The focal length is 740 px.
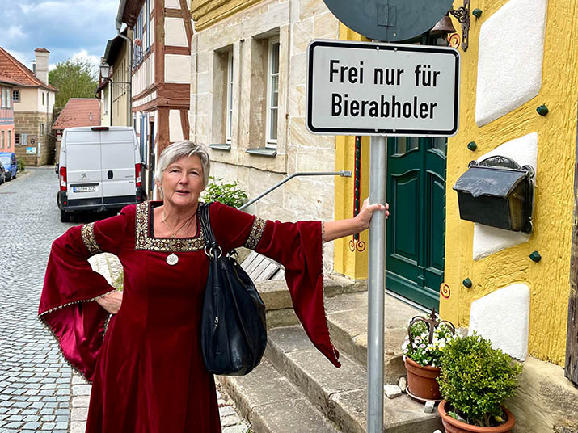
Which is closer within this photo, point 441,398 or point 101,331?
point 101,331

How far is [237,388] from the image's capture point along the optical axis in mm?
4830

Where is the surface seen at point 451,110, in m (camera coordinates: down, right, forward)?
(-0.34, 0.53, 2.39)

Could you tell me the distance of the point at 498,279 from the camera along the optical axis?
382 cm

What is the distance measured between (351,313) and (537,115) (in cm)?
230

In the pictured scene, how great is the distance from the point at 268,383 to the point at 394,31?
10.1 ft

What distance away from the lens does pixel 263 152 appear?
28.4 ft

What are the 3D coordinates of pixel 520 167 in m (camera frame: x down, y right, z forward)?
(-0.24, 1.12, 3.60)

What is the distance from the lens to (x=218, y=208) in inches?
120

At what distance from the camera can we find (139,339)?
9.91 ft

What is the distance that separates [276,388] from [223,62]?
7331mm

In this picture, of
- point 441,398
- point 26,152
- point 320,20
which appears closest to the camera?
point 441,398

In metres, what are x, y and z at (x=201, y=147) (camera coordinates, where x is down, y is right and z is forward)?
(-0.29, -0.37, 3.13)

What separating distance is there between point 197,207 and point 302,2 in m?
4.76

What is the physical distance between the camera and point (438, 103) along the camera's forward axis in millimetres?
2378

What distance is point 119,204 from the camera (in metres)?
17.8

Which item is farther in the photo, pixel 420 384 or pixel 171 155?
pixel 420 384

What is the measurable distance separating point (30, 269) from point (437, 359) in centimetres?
835

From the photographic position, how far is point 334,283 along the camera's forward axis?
19.8 ft

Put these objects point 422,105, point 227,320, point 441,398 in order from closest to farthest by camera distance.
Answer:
point 422,105 → point 227,320 → point 441,398

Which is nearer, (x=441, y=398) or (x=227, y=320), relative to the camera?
(x=227, y=320)

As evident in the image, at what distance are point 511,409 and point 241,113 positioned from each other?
6836 millimetres

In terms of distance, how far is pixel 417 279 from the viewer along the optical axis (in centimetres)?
547
